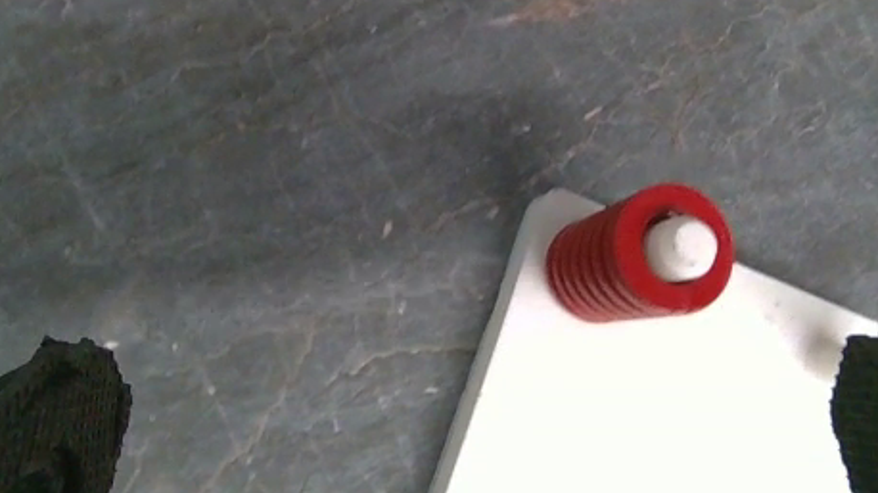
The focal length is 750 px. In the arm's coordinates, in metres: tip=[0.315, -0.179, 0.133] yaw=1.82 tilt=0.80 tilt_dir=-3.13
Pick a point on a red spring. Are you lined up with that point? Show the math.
Red spring: at (637, 252)
Spot straight below the gripper: (389, 409)
Gap right in the image ≈ 0.048 m
Gap up in the image ≈ 0.033 m
Image right, in the arm's axes = (cos(yaw), sin(yaw)) = (cos(1.82), sin(1.82)) = (-0.247, 0.969)
Image up, in the arm's axes = (-sin(yaw), cos(yaw)) = (-0.969, -0.247)
Move = gap right × image right + gap up × image up = 0.048 × (-0.247, 0.969) + 0.033 × (-0.969, -0.247) = (-0.044, 0.038) m
Goal = tip + move = (0.315, -0.179) + (-0.044, 0.038) = (0.271, -0.141) m
Length of the move = √((-0.044)² + 0.038²) = 0.058 m
Lined up (within 0.02 m)? 0.058 ≥ 0.02, so no
